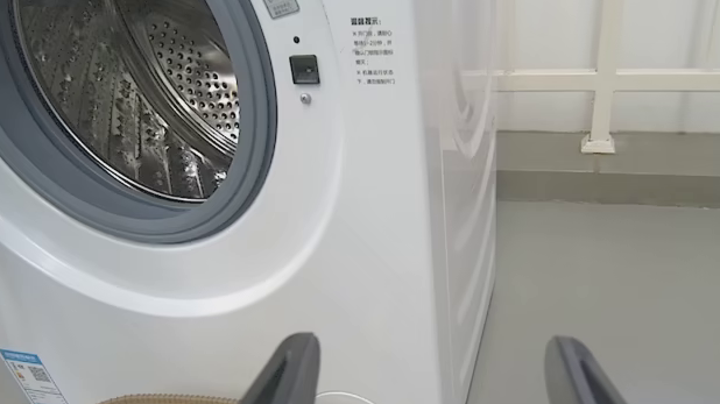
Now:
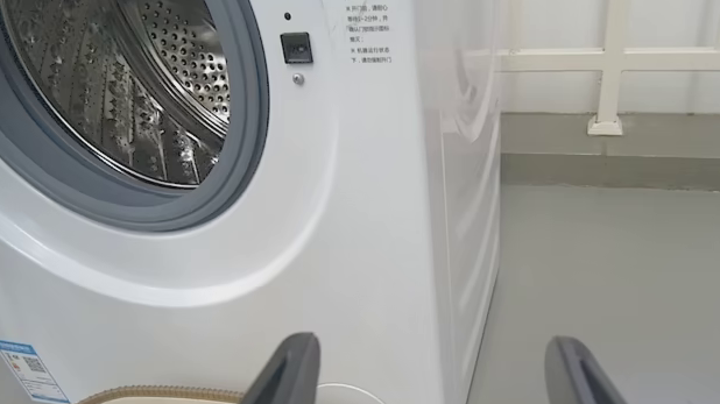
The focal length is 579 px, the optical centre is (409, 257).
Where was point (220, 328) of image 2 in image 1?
[225, 338]
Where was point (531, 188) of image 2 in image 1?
[527, 204]
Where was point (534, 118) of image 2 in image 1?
[529, 136]
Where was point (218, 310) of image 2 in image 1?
[223, 320]
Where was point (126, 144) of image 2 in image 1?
[132, 160]
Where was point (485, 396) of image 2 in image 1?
out of view
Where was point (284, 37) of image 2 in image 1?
[293, 59]
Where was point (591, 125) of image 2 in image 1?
[584, 143]
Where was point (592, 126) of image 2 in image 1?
[585, 144]
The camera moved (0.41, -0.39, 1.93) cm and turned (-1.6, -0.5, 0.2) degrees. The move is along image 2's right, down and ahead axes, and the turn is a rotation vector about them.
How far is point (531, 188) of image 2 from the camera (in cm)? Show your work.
Same point in image 1: (527, 204)
Lens distortion: small
Corrected for the turn = (527, 204) rotated by (1.6, 0.5, -0.2) degrees = (532, 187)
Disparity in x = 532 - 531 = 1 px, too small to triangulate
Estimated depth ≈ 118.2 cm
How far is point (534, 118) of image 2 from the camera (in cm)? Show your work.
Same point in image 1: (529, 136)
Lens distortion: small
Corrected for the turn = (529, 136) rotated by (1.6, 0.5, -0.2) degrees = (535, 118)
Disparity in x = 535 - 534 = 1 px, too small to triangulate
Estimated depth ≈ 127.3 cm
